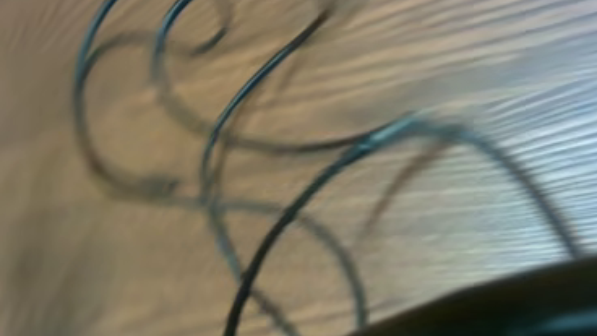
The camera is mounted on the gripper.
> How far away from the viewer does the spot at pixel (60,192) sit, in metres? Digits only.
0.455
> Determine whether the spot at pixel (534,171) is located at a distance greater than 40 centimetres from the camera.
no
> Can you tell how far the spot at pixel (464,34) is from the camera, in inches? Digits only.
10.6
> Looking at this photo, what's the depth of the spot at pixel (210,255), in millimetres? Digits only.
348
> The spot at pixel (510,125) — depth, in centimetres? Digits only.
25.2
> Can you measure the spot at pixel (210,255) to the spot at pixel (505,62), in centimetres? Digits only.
21.0
